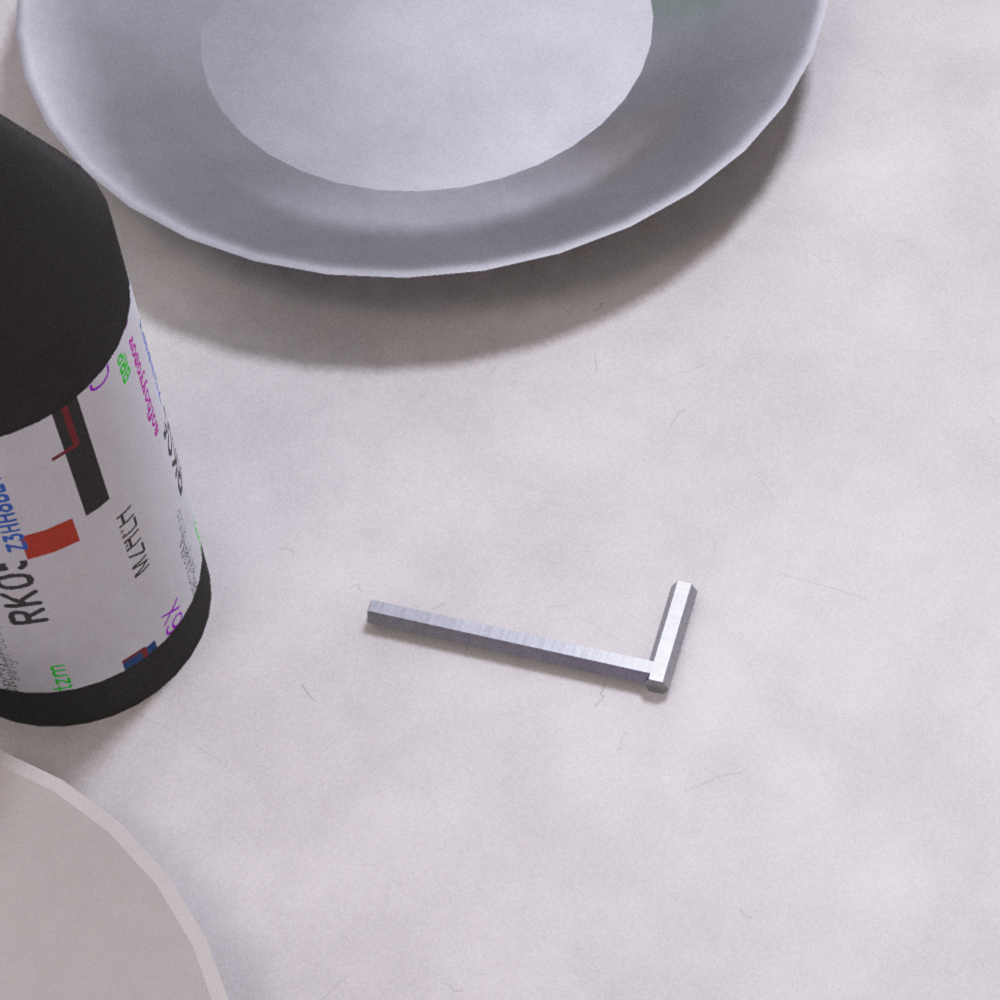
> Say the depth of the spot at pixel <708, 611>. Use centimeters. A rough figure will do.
I'd say 54 centimeters.
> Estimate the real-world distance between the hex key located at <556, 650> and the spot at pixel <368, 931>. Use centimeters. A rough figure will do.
approx 8 centimeters
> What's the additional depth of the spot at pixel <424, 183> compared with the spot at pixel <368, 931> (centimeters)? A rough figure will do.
I'd say 12 centimeters.
